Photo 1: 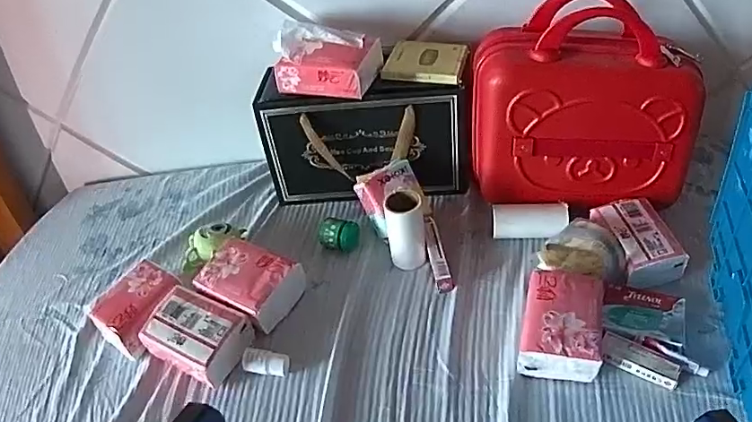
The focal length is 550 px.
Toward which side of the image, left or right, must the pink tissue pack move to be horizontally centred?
left
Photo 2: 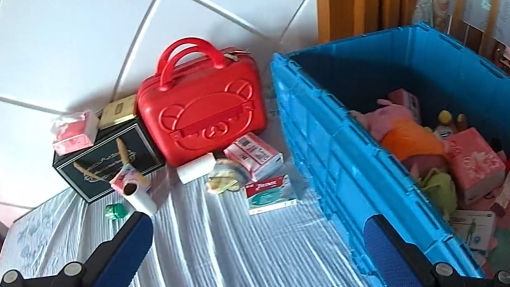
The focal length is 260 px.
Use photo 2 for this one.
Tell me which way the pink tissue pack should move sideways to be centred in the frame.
right
